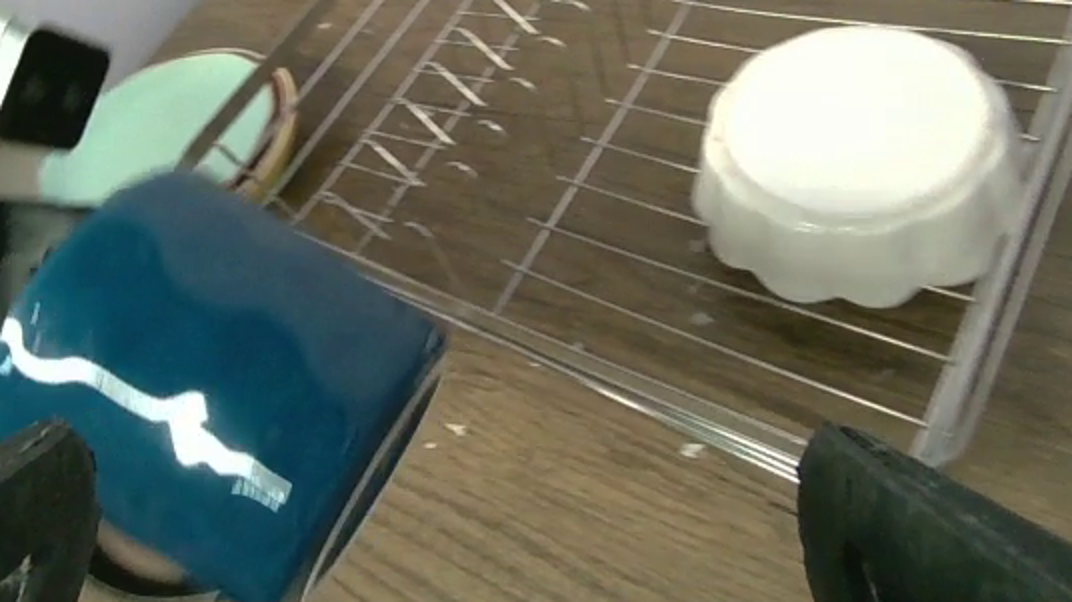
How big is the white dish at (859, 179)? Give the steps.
Actual span ≈ 12.8 cm
Edges: (850, 301), (867, 26)
Span in pixels = √((867 - 850)² + (301 - 26)²) = 276 px
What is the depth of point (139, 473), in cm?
16.2
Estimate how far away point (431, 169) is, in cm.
53.4
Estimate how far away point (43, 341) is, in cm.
16.4
